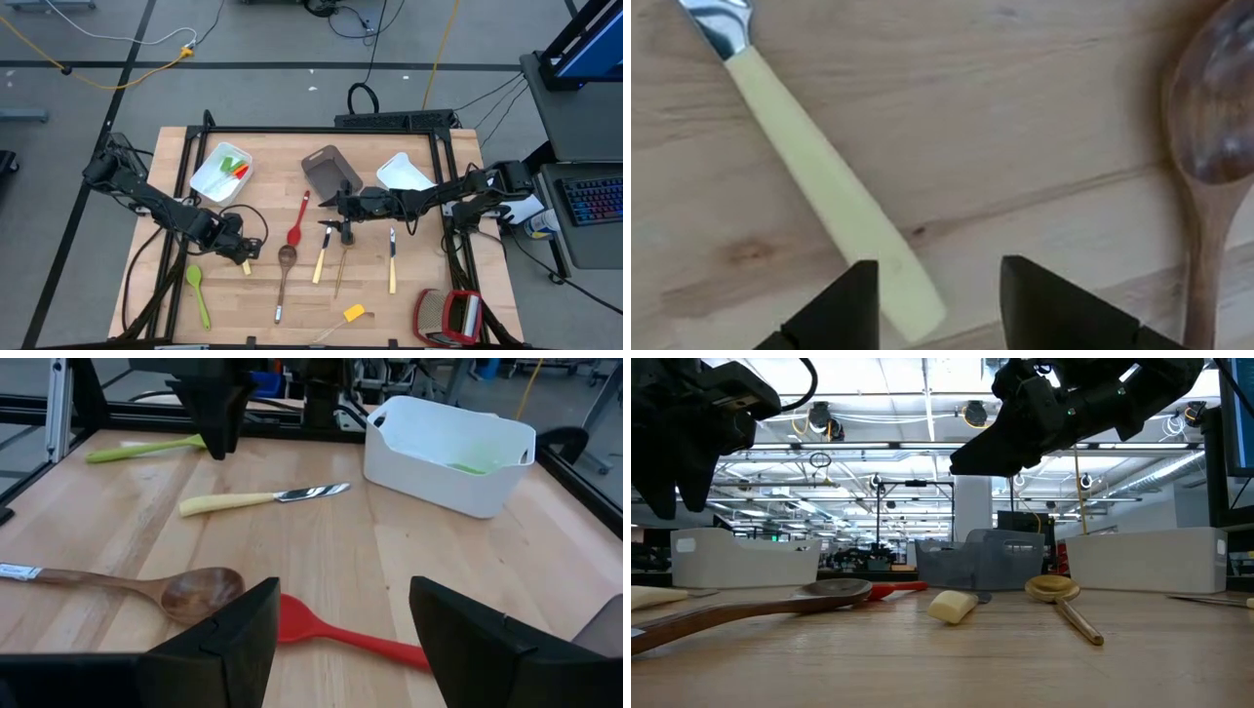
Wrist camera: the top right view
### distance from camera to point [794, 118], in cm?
15.7 centimeters.

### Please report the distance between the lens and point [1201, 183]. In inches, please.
8.0 inches, roughly.

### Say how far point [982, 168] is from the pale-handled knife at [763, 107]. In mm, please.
My estimate is 76 millimeters.

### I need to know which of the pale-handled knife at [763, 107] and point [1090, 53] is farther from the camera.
Looks like point [1090, 53].

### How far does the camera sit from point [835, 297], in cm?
It's 8.3 centimeters away.

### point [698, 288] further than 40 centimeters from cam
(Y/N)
N

